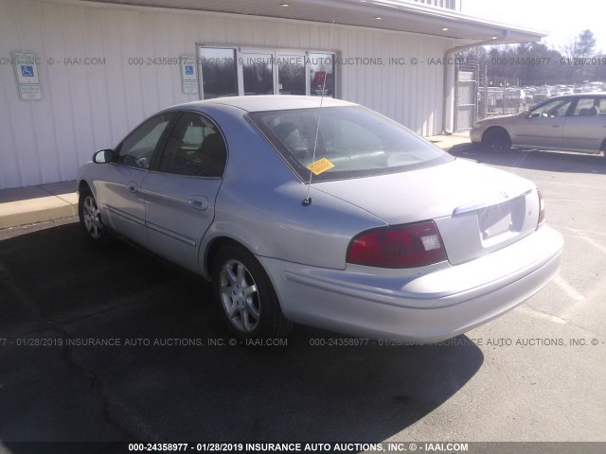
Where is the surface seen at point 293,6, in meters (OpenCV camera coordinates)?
(-0.17, -3.87, 9.39)

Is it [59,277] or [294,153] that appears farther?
[59,277]

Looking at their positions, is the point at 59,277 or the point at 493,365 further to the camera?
the point at 59,277

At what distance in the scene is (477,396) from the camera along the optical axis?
118 inches

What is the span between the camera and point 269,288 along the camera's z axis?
10.5 ft

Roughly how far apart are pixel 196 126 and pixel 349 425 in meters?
2.44

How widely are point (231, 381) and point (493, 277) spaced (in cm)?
161

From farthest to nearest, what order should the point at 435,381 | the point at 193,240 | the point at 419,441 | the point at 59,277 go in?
the point at 59,277 → the point at 193,240 → the point at 435,381 → the point at 419,441

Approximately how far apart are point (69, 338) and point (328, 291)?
2035 mm

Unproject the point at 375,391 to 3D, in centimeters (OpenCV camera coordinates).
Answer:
(41, 94, 306)

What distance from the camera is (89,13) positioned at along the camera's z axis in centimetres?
864

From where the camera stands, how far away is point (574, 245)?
5648mm

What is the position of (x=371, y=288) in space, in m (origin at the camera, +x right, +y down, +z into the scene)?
(0.35, 0.31, 2.71)

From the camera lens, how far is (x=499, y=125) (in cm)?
1288

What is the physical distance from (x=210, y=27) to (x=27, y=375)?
8236mm

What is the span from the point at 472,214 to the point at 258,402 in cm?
157

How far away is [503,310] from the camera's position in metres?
2.97

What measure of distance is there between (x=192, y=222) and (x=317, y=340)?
3.89 feet

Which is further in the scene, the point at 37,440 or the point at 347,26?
the point at 347,26

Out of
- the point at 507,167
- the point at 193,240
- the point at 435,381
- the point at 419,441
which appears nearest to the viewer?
the point at 419,441

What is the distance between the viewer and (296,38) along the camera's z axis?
11.5m

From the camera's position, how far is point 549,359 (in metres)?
3.36

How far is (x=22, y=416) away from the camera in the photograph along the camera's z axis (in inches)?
112
